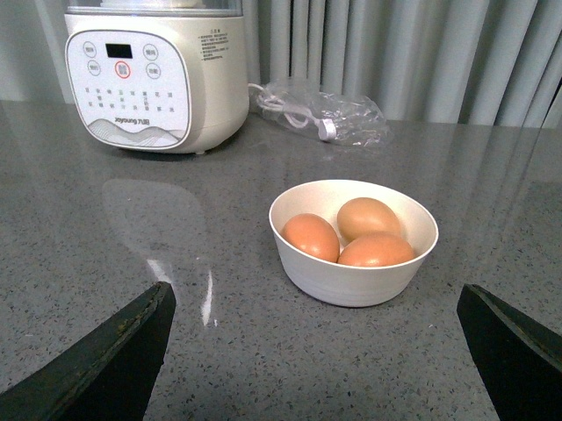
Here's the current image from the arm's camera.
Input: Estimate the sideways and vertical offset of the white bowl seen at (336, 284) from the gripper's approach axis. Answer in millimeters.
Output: 26 millimeters to the right / 76 millimeters down.
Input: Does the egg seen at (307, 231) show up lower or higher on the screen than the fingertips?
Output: Higher.
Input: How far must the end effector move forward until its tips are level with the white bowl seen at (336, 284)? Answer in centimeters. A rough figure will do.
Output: About 9 centimeters.
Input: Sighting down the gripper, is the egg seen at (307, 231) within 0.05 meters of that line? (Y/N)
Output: N.
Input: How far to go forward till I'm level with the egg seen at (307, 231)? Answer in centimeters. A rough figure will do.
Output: About 13 centimeters.
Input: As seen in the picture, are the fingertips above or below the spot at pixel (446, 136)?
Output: Below.
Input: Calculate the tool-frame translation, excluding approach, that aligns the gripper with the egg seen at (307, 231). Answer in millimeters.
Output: 10 millimeters to the right / 64 millimeters down.
